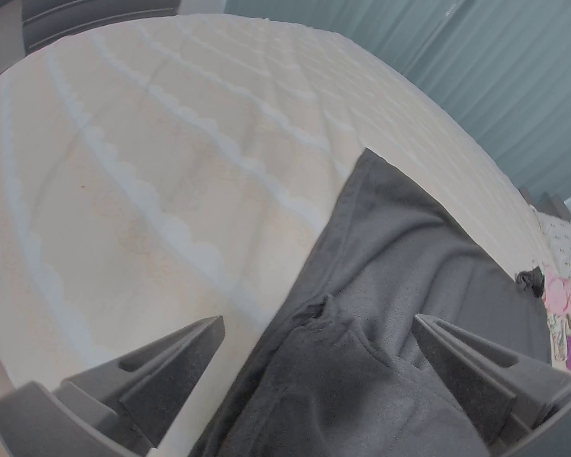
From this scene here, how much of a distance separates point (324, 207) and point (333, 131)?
0.382ft

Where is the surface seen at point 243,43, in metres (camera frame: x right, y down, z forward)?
(-0.090, -0.340, 0.298)

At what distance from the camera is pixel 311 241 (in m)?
0.145

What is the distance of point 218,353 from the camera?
0.314 ft

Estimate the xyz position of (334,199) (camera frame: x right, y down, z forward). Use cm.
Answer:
(4.2, -2.5, 17.0)

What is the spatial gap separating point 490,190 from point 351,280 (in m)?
0.633

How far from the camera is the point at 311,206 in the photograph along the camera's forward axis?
159 millimetres

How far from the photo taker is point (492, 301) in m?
0.178

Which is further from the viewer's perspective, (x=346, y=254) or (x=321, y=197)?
(x=321, y=197)

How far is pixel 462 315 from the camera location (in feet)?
0.497

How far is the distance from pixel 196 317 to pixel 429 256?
0.665ft

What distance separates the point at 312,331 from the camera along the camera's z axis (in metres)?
0.112

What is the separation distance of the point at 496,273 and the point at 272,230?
0.343 m

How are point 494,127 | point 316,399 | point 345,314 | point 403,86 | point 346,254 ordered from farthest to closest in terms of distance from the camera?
point 494,127, point 403,86, point 346,254, point 345,314, point 316,399

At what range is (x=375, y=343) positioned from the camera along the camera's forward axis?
0.377 feet

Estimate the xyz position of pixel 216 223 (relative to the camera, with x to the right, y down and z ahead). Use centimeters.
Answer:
(-4.3, -0.3, 12.8)

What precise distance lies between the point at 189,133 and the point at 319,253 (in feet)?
0.462

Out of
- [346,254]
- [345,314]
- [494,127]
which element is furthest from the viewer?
[494,127]

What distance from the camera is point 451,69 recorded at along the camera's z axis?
81.1 centimetres

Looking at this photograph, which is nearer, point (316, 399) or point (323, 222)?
point (316, 399)

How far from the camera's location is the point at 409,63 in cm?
94.7

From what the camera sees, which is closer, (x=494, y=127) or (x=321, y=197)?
(x=321, y=197)

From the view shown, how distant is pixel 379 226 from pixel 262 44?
417mm
